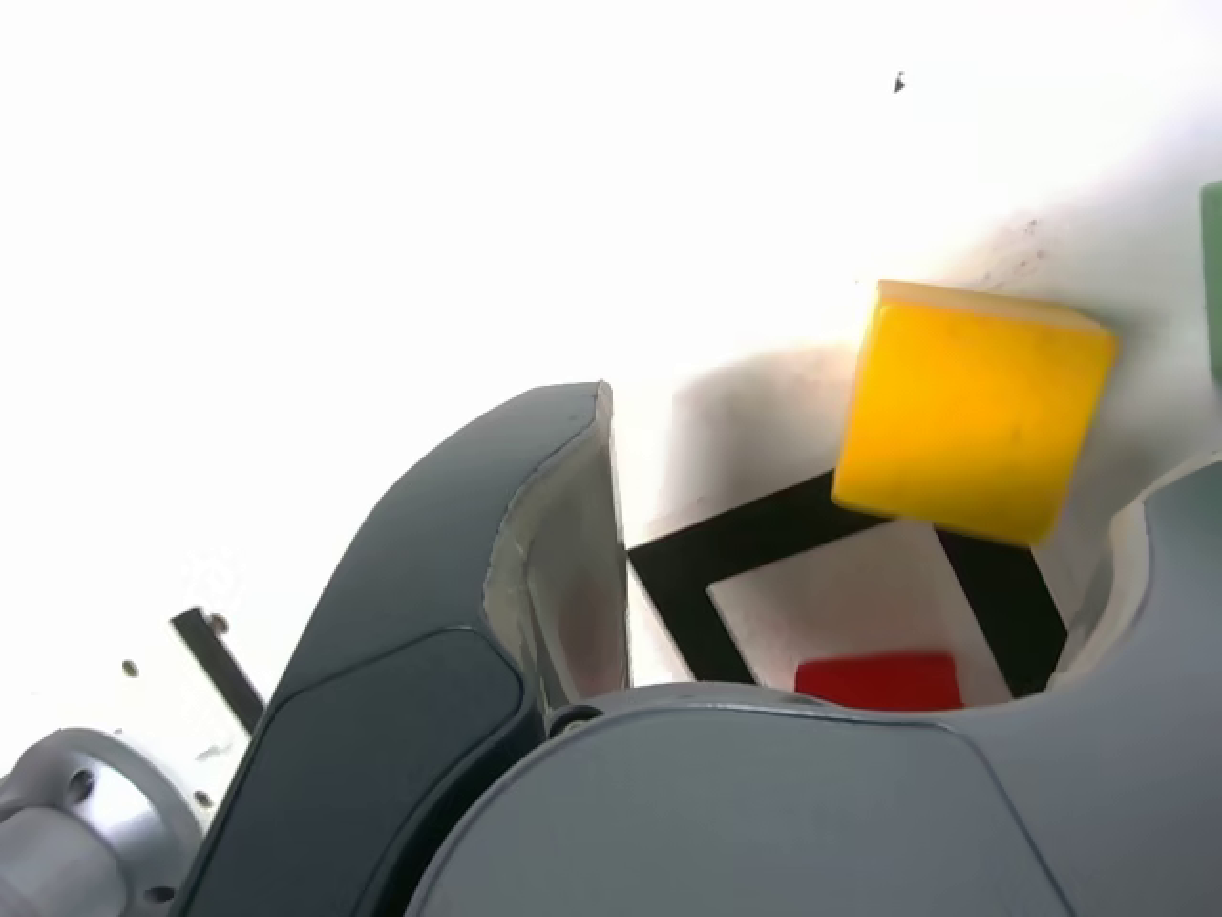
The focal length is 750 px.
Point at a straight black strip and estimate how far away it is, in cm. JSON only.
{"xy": [1012, 602], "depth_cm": 18.5}
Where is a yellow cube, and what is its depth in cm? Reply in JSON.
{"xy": [978, 390], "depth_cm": 13.6}
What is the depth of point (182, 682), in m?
0.30
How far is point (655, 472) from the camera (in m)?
0.20
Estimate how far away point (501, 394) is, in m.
0.21
